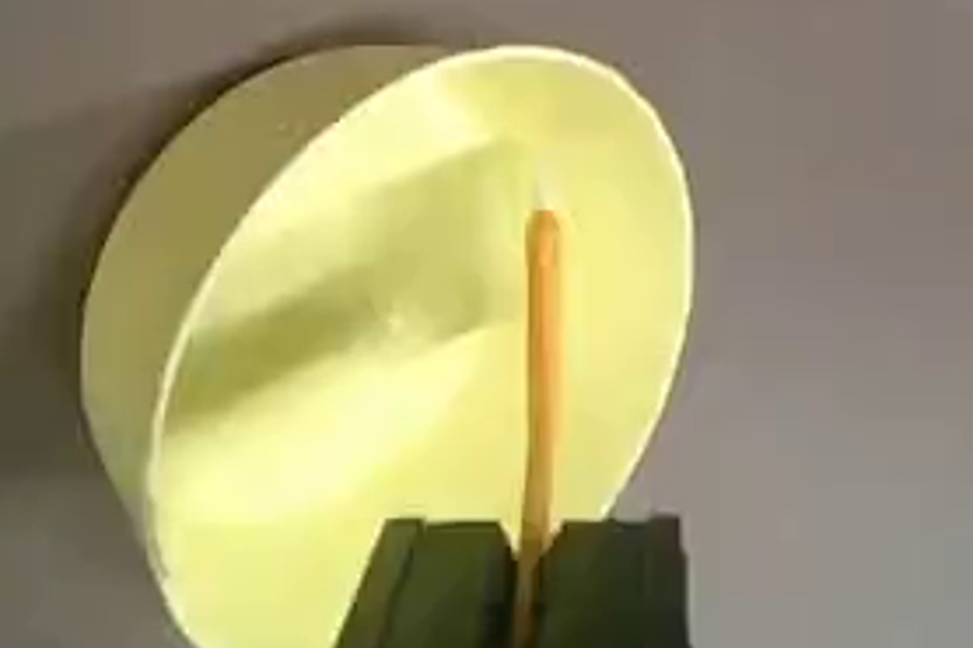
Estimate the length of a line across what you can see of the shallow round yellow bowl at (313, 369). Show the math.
Physical size ~ 11.3 cm
Edge pixels: (110, 474), (675, 157)
Apparent size = sqrt((675 - 110)**2 + (474 - 157)**2) = 648 px
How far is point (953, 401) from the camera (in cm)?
50.7
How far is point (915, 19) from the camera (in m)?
0.399
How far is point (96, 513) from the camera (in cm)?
24.2
